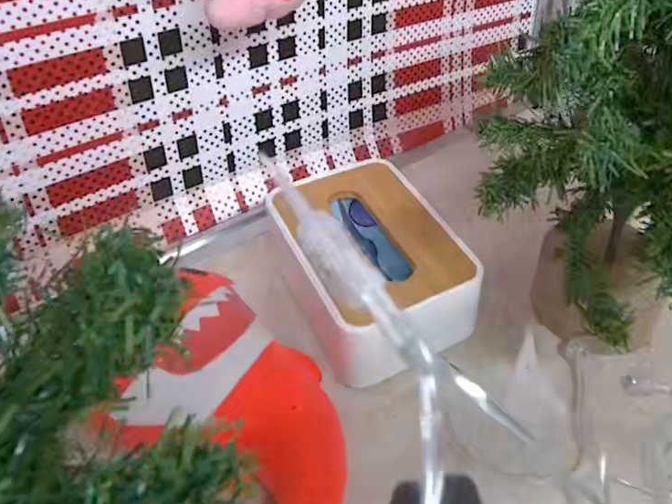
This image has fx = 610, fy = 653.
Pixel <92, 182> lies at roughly 57.3 centimeters from the camera.
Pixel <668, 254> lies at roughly 33.9 centimeters from the camera.
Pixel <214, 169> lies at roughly 63.7 centimeters from the camera.
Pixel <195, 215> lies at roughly 65.5 centimeters from the camera.
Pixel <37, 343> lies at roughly 20.4 centimeters from the camera.
